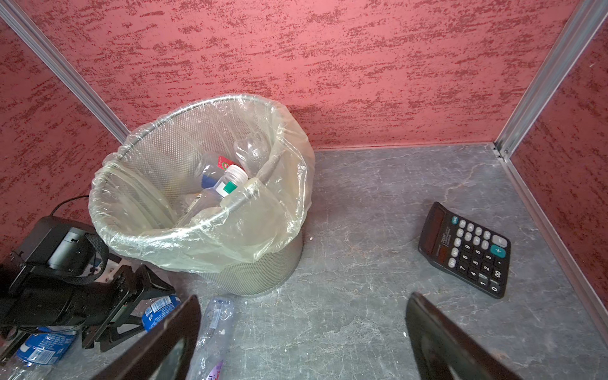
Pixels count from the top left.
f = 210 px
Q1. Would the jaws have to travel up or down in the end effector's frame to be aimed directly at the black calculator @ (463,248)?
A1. Down.

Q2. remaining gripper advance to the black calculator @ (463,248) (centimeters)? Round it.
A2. 25cm.

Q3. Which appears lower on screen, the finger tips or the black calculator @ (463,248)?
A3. The finger tips.

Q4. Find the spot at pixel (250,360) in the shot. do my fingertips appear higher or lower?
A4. Higher.

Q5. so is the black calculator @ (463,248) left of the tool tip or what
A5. No.

